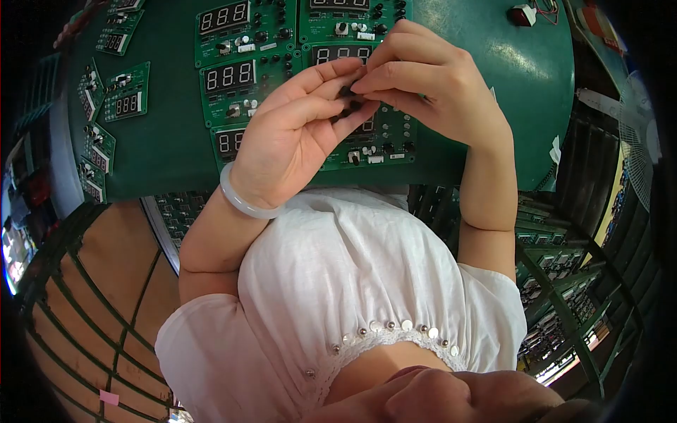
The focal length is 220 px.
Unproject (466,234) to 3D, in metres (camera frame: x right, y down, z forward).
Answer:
(0.207, 0.031, 0.302)

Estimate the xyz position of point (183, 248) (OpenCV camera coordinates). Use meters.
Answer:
(-0.204, 0.044, 0.234)

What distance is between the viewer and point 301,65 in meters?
0.183

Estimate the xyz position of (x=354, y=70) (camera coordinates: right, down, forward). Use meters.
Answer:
(0.014, -0.119, 0.150)

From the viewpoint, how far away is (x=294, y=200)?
30.6cm

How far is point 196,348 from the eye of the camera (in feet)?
0.393

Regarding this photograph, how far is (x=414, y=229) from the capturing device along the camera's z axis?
23.0 cm

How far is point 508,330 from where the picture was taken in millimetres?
159

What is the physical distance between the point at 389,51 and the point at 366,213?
16.2 cm

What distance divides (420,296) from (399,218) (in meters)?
0.089

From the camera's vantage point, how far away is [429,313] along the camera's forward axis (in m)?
0.185

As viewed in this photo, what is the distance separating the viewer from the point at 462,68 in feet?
0.321

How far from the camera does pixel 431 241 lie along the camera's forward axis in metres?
0.226

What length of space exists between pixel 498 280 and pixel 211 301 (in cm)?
31.8

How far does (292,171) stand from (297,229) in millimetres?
63

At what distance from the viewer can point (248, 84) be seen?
0.184 metres

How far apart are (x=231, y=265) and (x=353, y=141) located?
205mm
